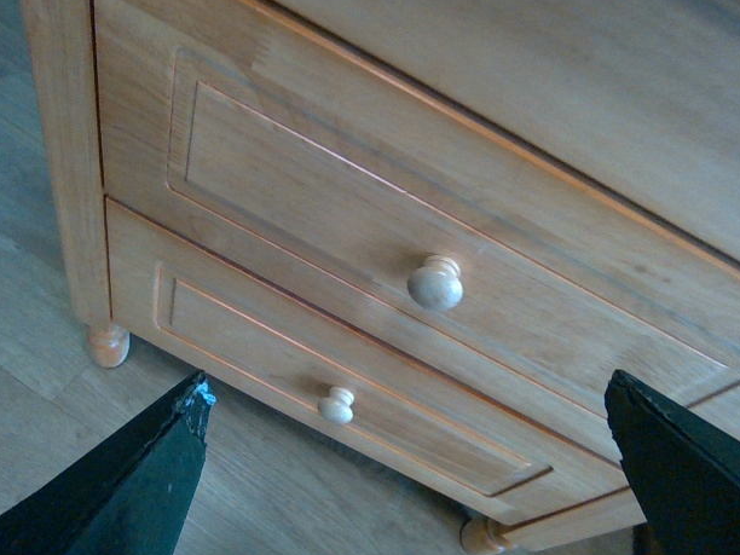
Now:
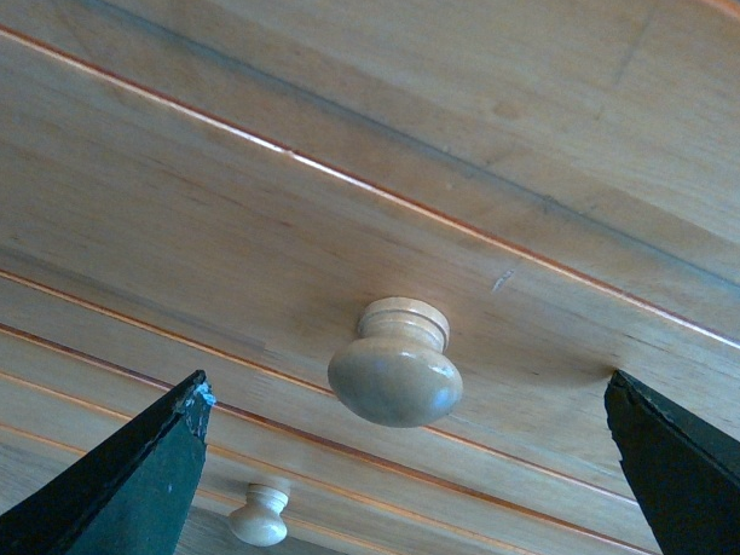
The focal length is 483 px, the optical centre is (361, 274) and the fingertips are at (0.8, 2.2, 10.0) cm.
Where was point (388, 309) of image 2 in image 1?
[434, 259]
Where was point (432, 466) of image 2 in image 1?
[446, 365]
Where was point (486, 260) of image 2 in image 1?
[475, 240]
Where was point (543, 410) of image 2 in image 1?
[502, 322]
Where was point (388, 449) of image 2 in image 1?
[423, 351]
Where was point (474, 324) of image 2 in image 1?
[470, 270]
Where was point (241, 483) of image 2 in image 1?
[326, 385]
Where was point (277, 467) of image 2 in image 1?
[353, 371]
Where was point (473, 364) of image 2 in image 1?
[470, 292]
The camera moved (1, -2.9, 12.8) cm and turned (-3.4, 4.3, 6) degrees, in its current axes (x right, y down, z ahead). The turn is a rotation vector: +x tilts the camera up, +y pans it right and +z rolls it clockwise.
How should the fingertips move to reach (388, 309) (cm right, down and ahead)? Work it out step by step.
Same point in image 1: (434, 259)
Lens distortion: small
Corrected for the turn = (434, 259) rotated by (3.4, -4.3, -6) degrees = (394, 225)
Shift in y = 225 - 309 = -84 px
Pixels from centre = 225 - 274 = -49 px
Depth = (focal length * move down - pixels from centre * move ahead) / shift = (483 * (-2.9) - (-49) * 12.8) / (-84) = (-1400.7 - (-627.2)) / (-84) = -773.5 / (-84) = 9.2 cm
Right of the camera = (x - centre x) * depth / focal length = (388 - 361) * 9.2 / 483 = 0.5 cm
Down from the camera = (y - centre y) * depth / focal length = (309 - 274) * 9.2 / 483 = 0.7 cm
Offset = (right, down, depth) - fingertips = (0.5, 0.7, 9.2) - (0.8, 2.2, 10.0) = (-0.3, -1.5, -0.8) cm
Between the fingers? maybe
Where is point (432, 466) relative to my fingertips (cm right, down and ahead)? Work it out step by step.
Same point in image 1: (446, 365)
Lens distortion: small
Corrected for the turn = (446, 365) rotated by (3.4, -4.3, -6) degrees = (416, 328)
Shift in y = 328 - 466 = -138 px
Pixels from centre = 328 - 274 = 54 px
Depth = (focal length * move down - pixels from centre * move ahead) / shift = (483 * (-2.9) - 54 * 12.8) / (-138) = (-1400.7 - 691.2) / (-138) = -2091.9 / (-138) = 15.2 cm
Right of the camera = (x - centre x) * depth / focal length = (432 - 361) * 15.2 / 483 = 2.2 cm
Down from the camera = (y - centre y) * depth / focal length = (466 - 274) * 15.2 / 483 = 6.0 cm
Offset = (right, down, depth) - fingertips = (2.2, 6.0, 15.2) - (0.8, 2.2, 10.0) = (1.4, 3.8, 5.2) cm
Between the fingers? no
